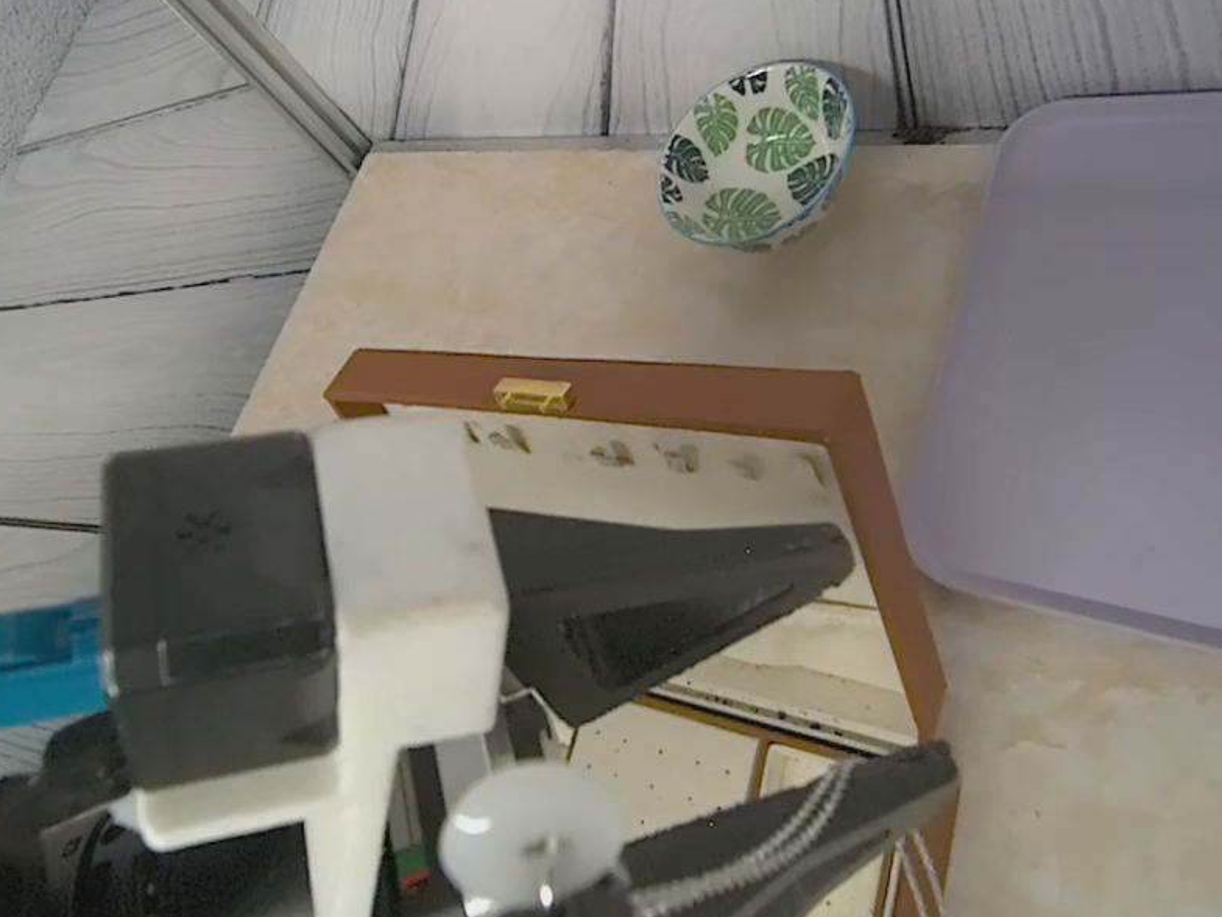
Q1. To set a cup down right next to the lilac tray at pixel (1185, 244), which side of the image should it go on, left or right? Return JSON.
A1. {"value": "right"}

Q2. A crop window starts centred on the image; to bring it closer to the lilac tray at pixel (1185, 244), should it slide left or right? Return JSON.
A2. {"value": "right"}

